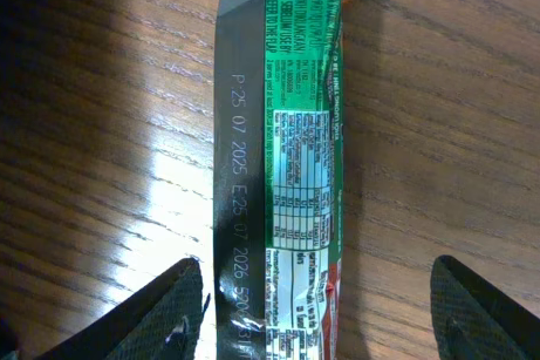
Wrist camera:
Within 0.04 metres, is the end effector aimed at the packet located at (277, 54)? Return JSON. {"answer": false}
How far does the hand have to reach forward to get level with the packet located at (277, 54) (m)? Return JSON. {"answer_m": 0.015}
